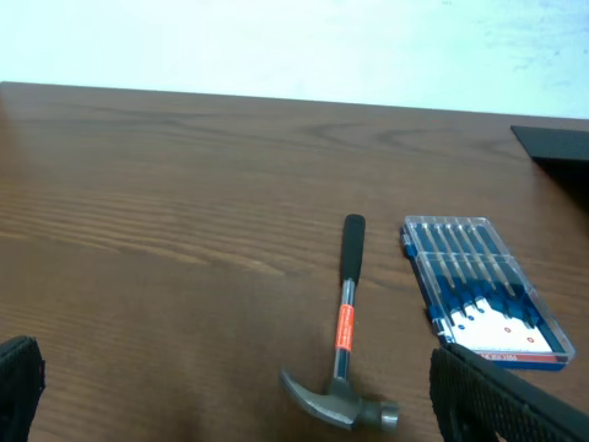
the hammer at (338, 407) vertical offset from gripper line, gripper frame (m; count down as positive): 0.109
left or right from the gripper to the hammer at (338, 407): right
